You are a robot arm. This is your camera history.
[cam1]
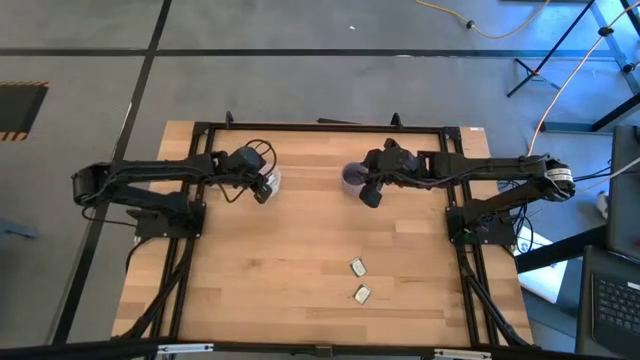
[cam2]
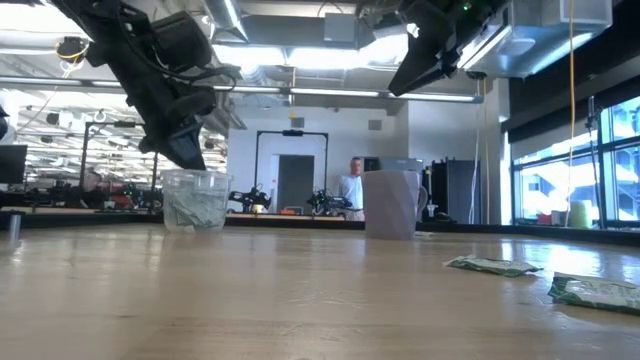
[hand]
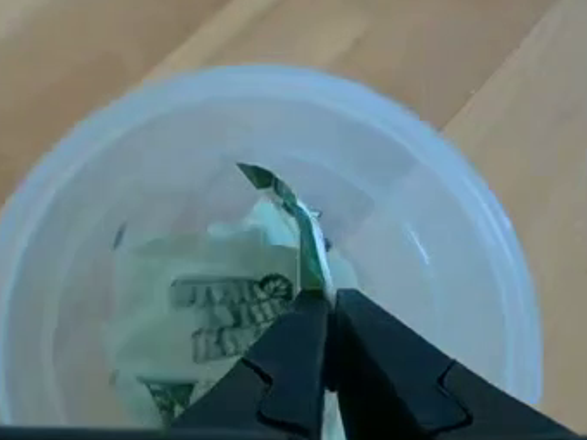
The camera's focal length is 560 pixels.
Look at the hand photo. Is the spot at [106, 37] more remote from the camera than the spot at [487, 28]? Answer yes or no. No.
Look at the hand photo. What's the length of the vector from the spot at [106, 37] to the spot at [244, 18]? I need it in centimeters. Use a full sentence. The segment joining the spot at [106, 37] and the spot at [244, 18] has a length of 5.4 centimeters.
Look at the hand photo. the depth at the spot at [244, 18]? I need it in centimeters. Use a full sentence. From the lens, the spot at [244, 18] is about 21.8 centimeters away.
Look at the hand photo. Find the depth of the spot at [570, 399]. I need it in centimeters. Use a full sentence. The estimated depth of the spot at [570, 399] from the camera is 20.5 centimeters.
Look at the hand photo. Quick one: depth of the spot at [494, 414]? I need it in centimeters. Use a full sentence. The z-distance from the camera to the spot at [494, 414] is 6.2 centimeters.
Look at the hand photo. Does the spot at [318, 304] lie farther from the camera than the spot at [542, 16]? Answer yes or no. No.
